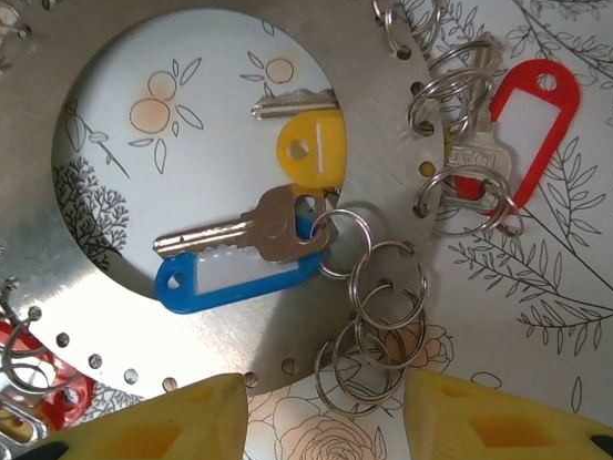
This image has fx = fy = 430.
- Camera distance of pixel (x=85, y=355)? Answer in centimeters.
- 12.5cm
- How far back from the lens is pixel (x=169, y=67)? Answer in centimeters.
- 13.5cm
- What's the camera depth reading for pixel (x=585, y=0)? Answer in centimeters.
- 12.4cm
